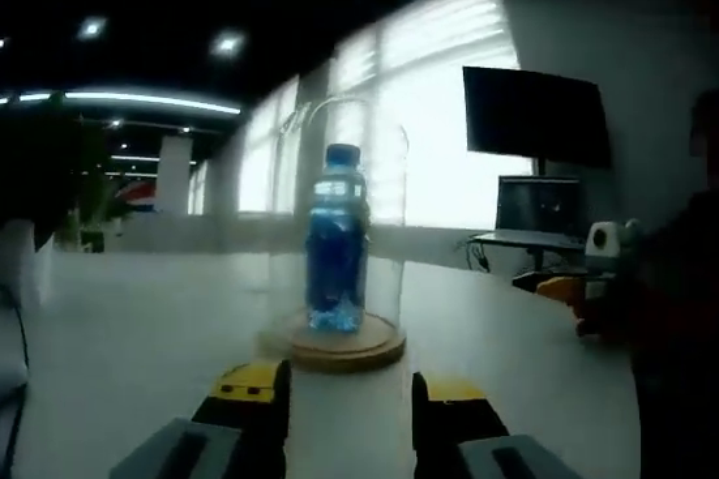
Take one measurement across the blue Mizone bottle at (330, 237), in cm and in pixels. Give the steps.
True size ≈ 6.2 cm
Edge pixels: (308, 236), (366, 239)
Size in pixels = √((366 − 308)² + (239 − 236)²) = 58 px
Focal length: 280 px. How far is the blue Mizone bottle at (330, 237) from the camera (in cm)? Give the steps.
Depth = focal length × true size / size in pixels = 280 × 6.2 / 58 = 29.9 cm
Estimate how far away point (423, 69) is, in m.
1.651
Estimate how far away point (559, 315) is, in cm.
40.8
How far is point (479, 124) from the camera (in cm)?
90.7
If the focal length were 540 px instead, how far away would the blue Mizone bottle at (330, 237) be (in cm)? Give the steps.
Depth = focal length × true size / size in pixels = 540 × 6.2 / 58 = 57.7 cm
